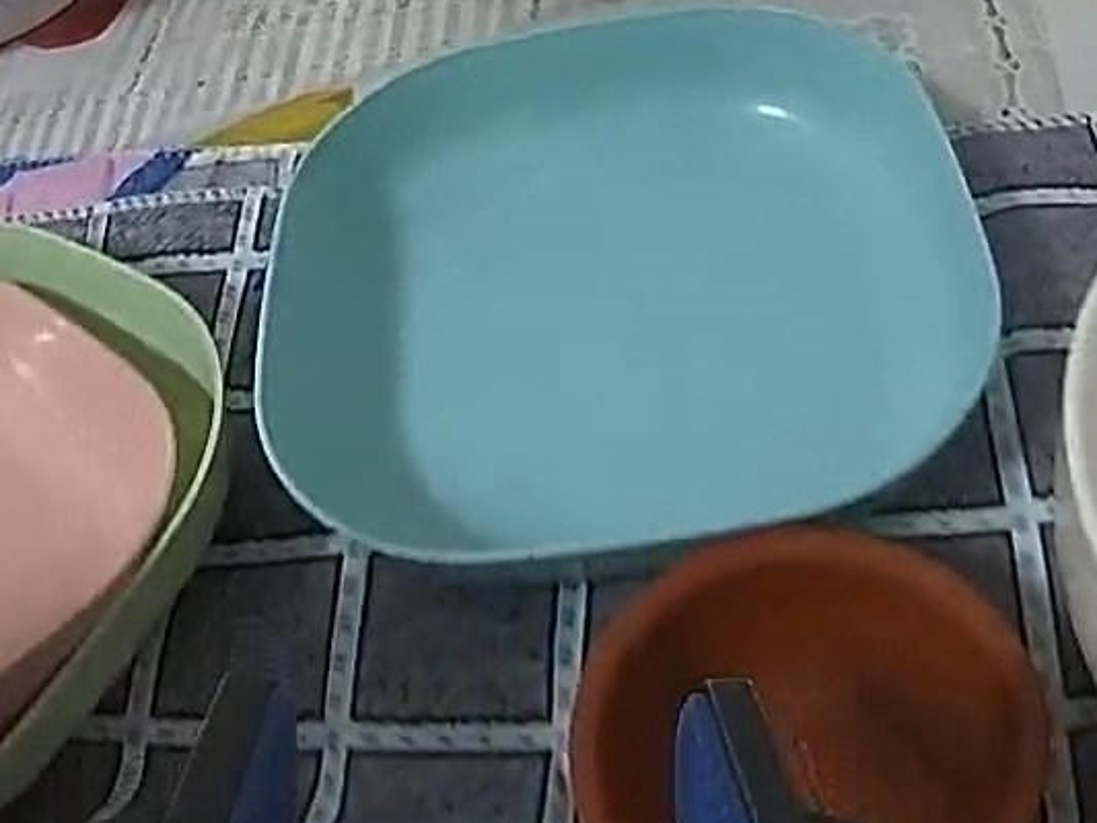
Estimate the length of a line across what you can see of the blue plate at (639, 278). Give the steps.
Actual size ≈ 14.5 cm
Opposite edges: (260, 360), (971, 212)
Apparent size = √((971 - 260)² + (360 - 212)²) = 726 px
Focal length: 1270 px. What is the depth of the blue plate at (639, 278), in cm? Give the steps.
Distance = focal length × actual size / apparent size = 1270 × 14.5 / 726 = 25.4 cm
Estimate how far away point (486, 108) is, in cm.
29.8
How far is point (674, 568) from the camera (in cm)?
20.1
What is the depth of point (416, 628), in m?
0.235
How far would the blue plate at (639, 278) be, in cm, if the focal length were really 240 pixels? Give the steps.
Distance = focal length × actual size / apparent size = 240 × 14.5 / 726 = 4.8 cm
